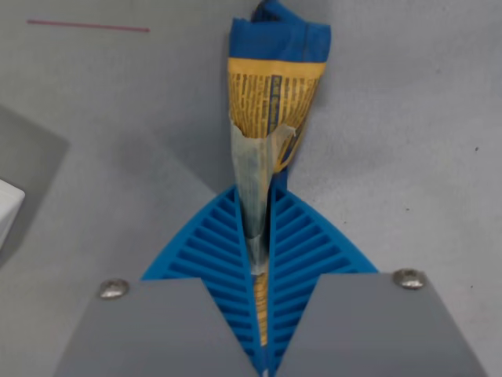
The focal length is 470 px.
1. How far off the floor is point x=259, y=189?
About 4.1 cm.
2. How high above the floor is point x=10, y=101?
About 0.0 cm.
